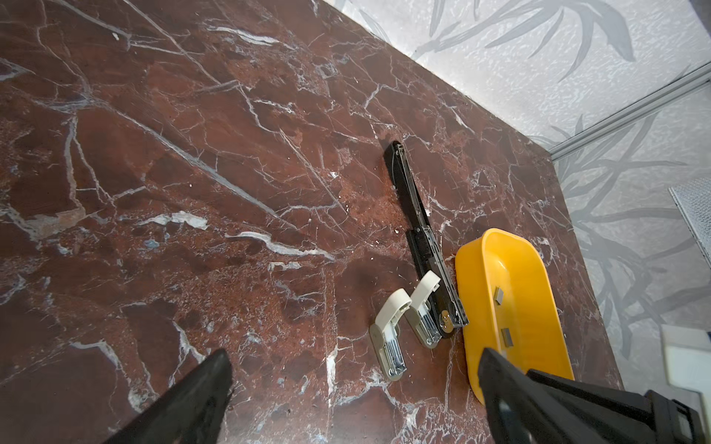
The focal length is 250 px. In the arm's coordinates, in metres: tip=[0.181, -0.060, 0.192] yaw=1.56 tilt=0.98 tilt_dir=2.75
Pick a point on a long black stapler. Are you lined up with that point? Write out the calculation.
Long black stapler: pixel (440, 315)
Spot straight below the gripper: (259, 349)
Error right in the image ≈ 0.241 m
Error up in the image ≈ 0.036 m
Image right, in the arm's axes = (cos(yaw), sin(yaw)) = (cos(1.56), sin(1.56)) = (0.011, 1.000)
Image up, in the arm's axes = (-sin(yaw), cos(yaw)) = (-1.000, 0.011)
Move = error right × image right + error up × image up = 0.241 × (0.011, 1.000) + 0.036 × (-1.000, 0.011) = (-0.033, 0.241) m
Target = tip + move = (0.181, -0.060) + (-0.033, 0.241) = (0.148, 0.181) m
Length of the move = √((-0.033)² + 0.241²) = 0.243 m
Lined up (within 0.02 m)? 0.243 ≥ 0.02, so no
